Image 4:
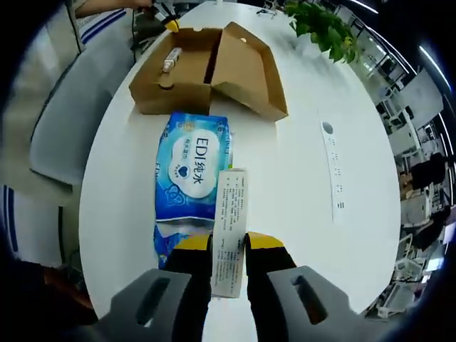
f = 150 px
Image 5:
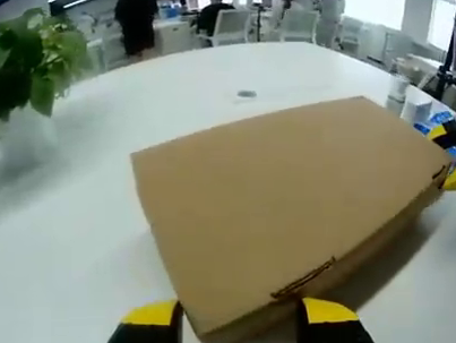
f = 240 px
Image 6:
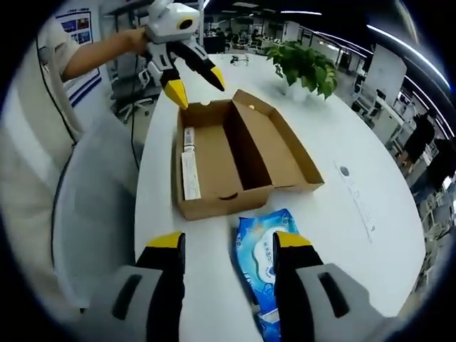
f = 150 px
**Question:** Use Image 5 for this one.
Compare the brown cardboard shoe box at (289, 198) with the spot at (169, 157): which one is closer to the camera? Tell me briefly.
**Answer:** The brown cardboard shoe box at (289, 198), I think.

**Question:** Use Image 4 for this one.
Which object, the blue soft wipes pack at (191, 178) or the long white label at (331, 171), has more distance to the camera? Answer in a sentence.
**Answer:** It's the long white label.

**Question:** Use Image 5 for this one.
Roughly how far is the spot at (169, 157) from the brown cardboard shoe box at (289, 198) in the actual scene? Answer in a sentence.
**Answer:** It's about 3.6 in.

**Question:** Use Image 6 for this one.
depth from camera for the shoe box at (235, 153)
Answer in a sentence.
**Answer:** The depth is 15.4 in.

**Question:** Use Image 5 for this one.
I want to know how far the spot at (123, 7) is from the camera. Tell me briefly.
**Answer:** About 73.1 in from the camera.

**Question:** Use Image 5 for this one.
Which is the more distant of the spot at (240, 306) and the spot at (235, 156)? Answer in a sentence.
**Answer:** The spot at (235, 156) is farther.

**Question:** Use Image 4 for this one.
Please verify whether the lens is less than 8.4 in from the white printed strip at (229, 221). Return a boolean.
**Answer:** true

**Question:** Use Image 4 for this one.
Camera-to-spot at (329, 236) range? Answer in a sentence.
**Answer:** It's about 10.0 in away.

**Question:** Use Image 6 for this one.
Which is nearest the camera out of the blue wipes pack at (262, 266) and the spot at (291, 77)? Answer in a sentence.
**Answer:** That would be the blue wipes pack at (262, 266).

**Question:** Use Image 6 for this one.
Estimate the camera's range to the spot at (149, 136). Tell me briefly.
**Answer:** Close to 16.8 in.

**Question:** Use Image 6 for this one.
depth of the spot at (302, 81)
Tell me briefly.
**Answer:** Depth: 19.1 in.

